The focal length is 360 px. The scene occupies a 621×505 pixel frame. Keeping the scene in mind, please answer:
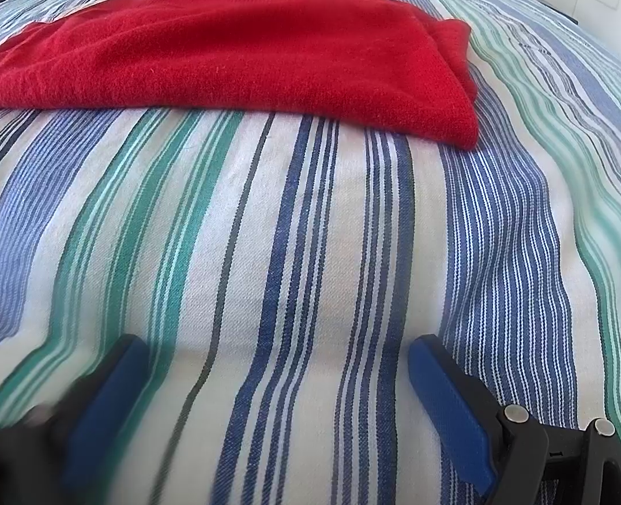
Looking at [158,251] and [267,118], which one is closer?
[158,251]

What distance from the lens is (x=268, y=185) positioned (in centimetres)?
11.8

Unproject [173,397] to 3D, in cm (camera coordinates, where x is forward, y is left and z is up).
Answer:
(9.0, 3.8, -4.2)

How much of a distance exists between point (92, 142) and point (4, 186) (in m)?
0.050

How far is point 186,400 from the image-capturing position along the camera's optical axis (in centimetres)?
8.9

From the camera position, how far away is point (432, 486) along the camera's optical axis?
78 mm

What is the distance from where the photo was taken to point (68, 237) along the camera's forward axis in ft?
0.342

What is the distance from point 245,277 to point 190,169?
4.9 cm

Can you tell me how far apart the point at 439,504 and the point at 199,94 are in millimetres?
175

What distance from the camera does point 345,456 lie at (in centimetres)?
8.3

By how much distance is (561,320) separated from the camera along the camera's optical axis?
108 mm

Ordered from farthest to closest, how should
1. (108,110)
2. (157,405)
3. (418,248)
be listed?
(108,110), (418,248), (157,405)

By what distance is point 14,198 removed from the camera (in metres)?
0.113

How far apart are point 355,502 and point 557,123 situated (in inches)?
8.94

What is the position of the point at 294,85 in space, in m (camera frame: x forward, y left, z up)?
(0.139, 0.006, 0.070)

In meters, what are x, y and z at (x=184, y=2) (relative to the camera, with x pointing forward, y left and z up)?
(0.238, 0.104, 0.218)

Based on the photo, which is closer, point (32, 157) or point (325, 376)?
point (325, 376)

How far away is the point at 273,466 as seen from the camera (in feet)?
0.261

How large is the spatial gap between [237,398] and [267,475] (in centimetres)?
2.4

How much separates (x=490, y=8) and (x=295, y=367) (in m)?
0.542

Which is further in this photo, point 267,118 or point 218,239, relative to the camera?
point 267,118

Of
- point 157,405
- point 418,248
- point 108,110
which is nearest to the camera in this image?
point 157,405

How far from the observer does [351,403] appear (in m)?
0.093
